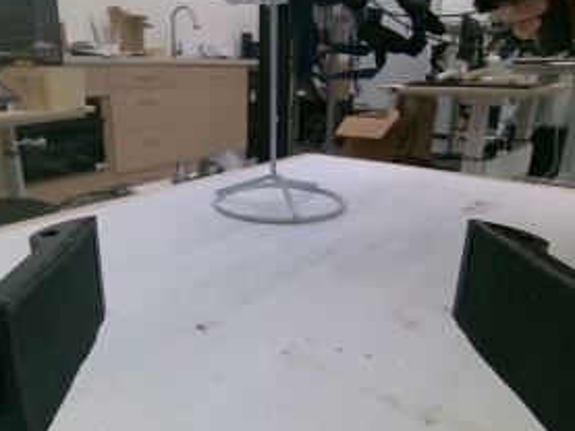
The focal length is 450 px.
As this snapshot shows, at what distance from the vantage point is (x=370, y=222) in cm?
43.1

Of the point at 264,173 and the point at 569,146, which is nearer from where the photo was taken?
the point at 264,173

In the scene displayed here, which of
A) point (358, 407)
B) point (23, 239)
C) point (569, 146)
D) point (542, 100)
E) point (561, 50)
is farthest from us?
point (569, 146)

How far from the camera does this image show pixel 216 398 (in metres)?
0.19

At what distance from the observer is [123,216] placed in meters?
0.42

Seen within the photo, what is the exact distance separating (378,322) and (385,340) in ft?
0.06

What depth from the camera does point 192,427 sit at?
176 mm

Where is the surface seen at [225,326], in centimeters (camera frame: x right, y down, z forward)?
(-3.5, 6.2, 24.8)

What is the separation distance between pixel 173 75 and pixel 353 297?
3.04 meters

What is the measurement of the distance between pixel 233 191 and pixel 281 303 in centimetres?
25.6

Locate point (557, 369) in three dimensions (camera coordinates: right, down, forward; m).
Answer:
(0.040, 0.023, 0.072)

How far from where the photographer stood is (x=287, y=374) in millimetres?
213

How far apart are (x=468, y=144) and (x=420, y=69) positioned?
1.69m

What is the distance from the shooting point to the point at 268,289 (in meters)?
0.29

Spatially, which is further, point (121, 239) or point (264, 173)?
point (264, 173)

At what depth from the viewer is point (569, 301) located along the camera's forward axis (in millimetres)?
70

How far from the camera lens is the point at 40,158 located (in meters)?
2.49

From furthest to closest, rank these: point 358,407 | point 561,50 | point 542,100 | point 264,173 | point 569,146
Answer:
point 569,146
point 542,100
point 264,173
point 561,50
point 358,407

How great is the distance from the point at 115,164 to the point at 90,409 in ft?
9.54

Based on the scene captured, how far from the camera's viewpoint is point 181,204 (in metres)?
0.46

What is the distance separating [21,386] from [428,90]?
219.5cm

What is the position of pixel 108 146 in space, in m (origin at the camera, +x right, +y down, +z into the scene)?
(-1.153, -0.450, 2.800)

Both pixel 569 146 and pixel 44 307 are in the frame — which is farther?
pixel 569 146
